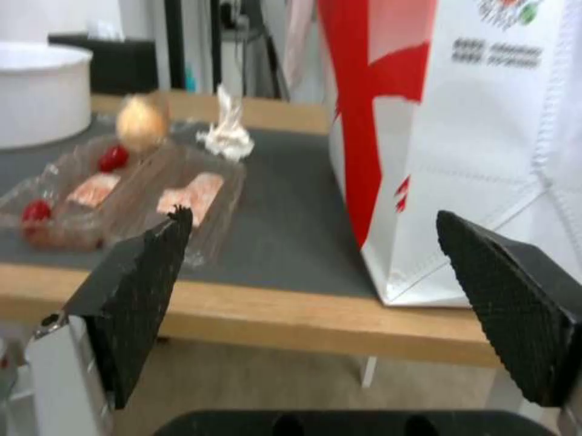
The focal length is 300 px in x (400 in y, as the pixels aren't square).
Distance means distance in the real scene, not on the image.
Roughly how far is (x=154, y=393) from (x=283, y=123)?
852 mm

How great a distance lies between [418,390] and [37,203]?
126.6 cm

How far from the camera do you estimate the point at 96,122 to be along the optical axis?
56.8 cm

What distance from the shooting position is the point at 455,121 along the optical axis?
217 mm

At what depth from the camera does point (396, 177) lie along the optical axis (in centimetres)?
23.7

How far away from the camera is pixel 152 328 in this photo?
9.6 centimetres

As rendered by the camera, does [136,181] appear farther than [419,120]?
Yes

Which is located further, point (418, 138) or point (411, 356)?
point (411, 356)

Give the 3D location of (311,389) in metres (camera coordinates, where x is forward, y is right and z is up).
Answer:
(1.106, 0.075, -0.497)

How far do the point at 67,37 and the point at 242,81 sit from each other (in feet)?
5.268

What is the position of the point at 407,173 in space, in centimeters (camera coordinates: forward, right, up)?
(23.2, 9.1, 2.5)

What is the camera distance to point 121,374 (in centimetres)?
7.9

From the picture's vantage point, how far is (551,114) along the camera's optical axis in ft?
0.701

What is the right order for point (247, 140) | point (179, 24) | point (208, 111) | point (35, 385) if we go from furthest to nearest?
point (179, 24) > point (208, 111) > point (247, 140) > point (35, 385)

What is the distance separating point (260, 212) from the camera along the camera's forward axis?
0.381 meters

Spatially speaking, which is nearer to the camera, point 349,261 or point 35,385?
point 35,385

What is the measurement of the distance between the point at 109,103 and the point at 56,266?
1.711ft

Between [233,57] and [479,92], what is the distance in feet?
6.975

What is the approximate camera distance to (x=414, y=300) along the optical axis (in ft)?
0.897

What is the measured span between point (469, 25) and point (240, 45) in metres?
2.184

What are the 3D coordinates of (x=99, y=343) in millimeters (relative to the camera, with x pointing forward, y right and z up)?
(75, -50, -25)

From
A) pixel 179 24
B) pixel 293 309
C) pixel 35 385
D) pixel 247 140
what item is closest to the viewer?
pixel 35 385

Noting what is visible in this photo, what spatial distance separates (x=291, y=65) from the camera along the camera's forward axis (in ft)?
1.011
